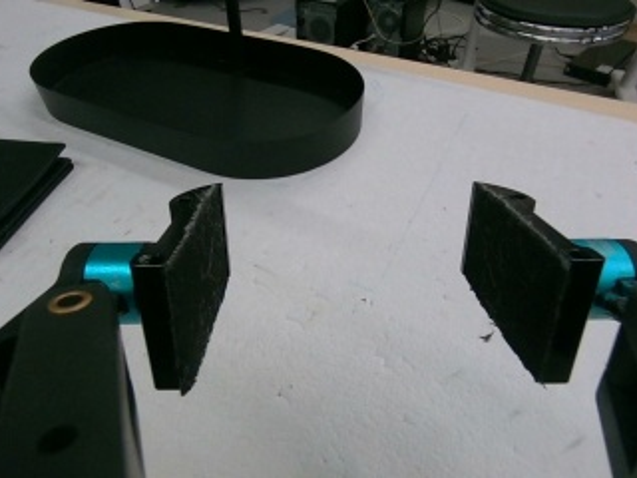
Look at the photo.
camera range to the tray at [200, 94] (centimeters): 38
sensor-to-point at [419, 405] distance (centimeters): 18
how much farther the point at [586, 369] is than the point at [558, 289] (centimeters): 11
